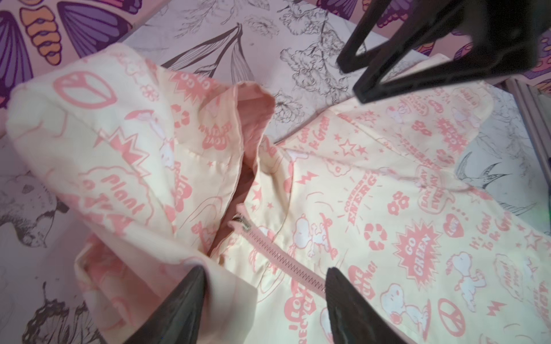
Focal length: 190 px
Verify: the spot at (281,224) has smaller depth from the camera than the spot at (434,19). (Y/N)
N
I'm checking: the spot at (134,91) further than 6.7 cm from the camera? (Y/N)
Y
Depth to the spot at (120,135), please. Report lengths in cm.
12.6
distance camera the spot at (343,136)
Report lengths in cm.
27.2
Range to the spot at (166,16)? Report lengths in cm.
30.8
